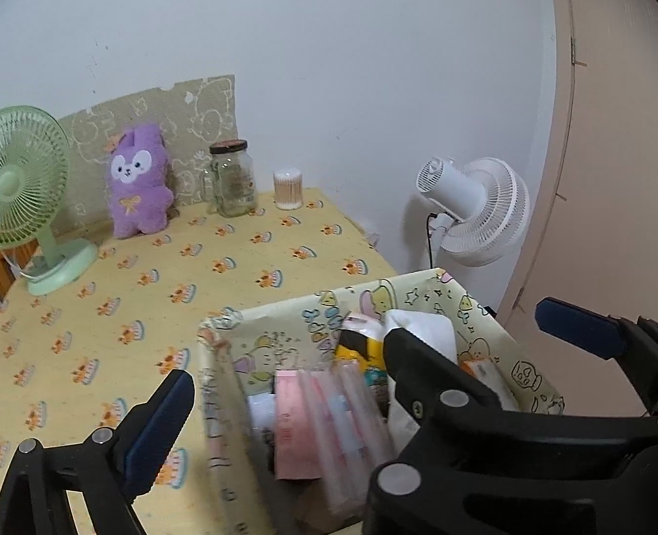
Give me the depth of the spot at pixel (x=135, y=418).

About 6.9 cm from the camera.

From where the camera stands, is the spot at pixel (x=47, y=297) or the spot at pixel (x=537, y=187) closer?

The spot at pixel (x=47, y=297) is the nearer one.

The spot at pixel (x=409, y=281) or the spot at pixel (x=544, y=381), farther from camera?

The spot at pixel (x=409, y=281) sits farther back.

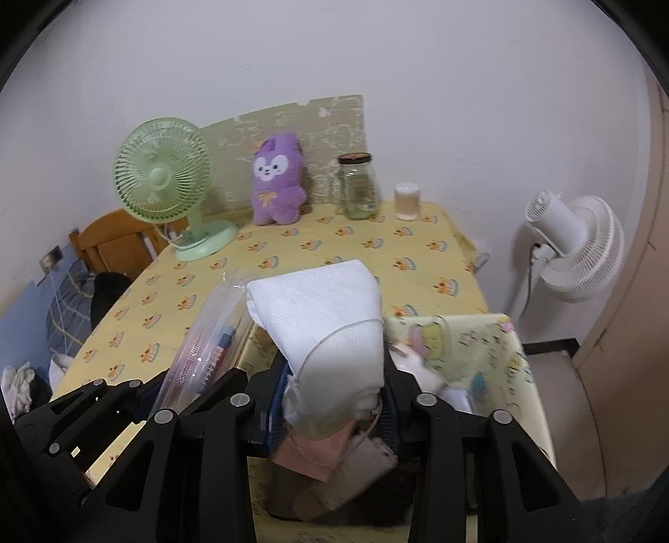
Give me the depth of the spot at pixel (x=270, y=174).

About 53.3 cm from the camera.

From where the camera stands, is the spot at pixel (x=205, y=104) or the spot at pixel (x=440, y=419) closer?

The spot at pixel (x=440, y=419) is the nearer one.

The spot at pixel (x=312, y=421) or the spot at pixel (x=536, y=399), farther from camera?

The spot at pixel (x=536, y=399) sits farther back.

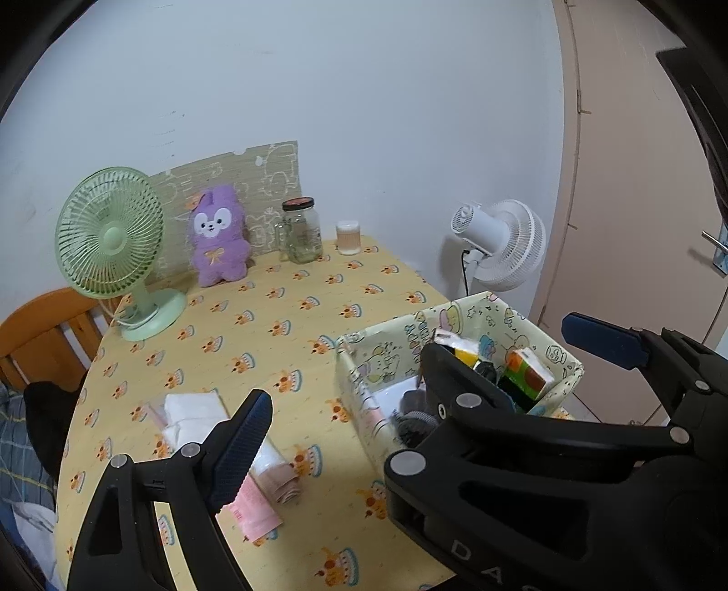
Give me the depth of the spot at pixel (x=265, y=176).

About 57.7 cm from the camera.

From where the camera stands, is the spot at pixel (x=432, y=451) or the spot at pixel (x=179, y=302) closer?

The spot at pixel (x=432, y=451) is the nearer one.

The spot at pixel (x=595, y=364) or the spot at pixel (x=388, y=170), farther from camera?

The spot at pixel (x=595, y=364) sits farther back.

